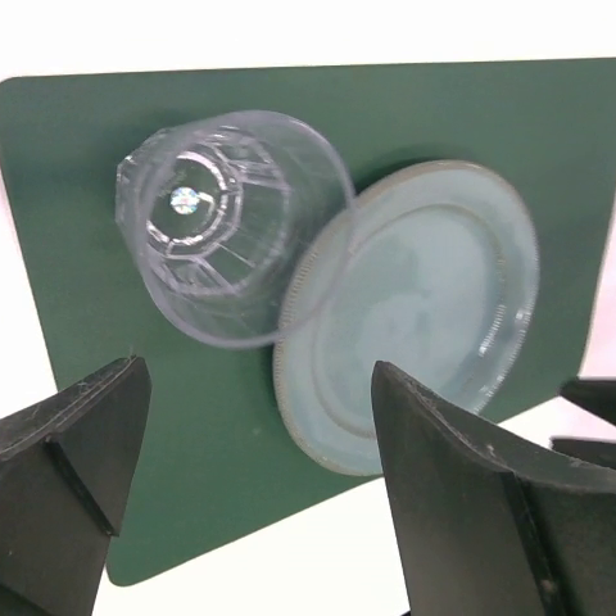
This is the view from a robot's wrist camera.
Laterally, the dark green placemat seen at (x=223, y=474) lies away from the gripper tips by 0.03 m left.
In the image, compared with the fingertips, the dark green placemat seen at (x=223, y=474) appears lower.
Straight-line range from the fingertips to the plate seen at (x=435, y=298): 0.23 m.
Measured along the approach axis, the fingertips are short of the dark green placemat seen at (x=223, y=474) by 0.04 m.
